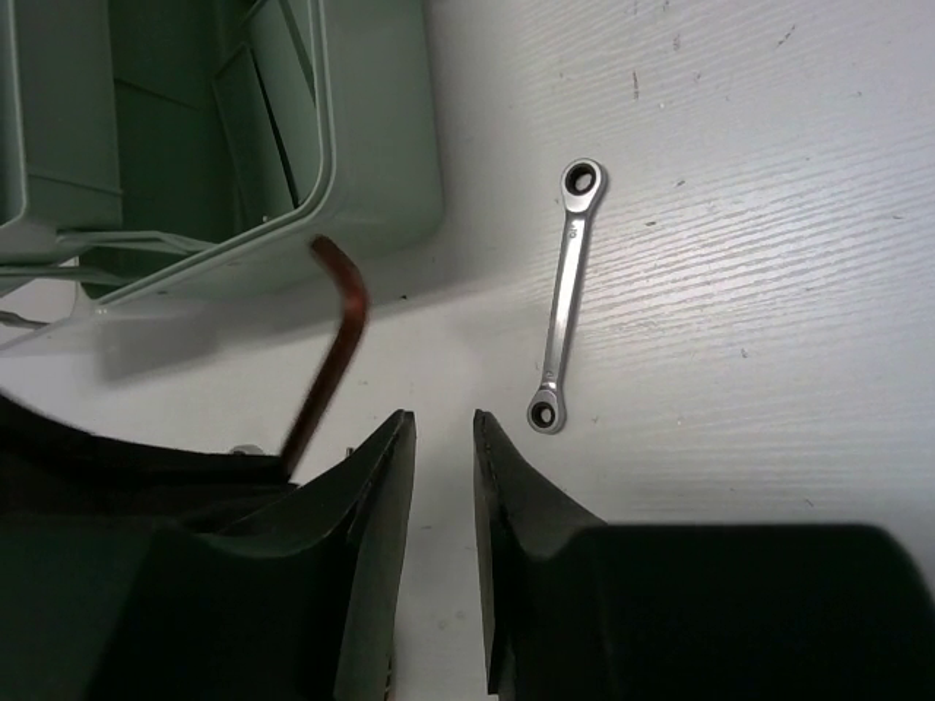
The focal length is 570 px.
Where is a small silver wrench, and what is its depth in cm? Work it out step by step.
Location: (586, 175)
Endpoints: (540, 431), (587, 159)
Span in pixels = √((587 - 540)² + (431 - 159)²) = 276 px
True span ≈ 13.9 cm
Depth = focal length · true span / span in pixels = 570 · 13.9 / 276 = 28.7 cm
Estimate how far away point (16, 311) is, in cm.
66.0
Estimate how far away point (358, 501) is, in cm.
8.8
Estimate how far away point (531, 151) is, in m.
0.305
